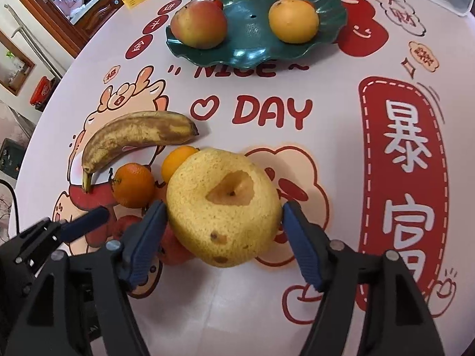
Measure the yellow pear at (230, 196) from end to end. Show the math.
Physical size ≈ 6.1 cm
Endpoints: (189, 251), (256, 164)
Apparent size = √((256 - 189)² + (251 - 164)²) = 110 px
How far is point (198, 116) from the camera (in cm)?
19.9
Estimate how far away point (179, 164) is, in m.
0.150
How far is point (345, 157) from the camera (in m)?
0.141
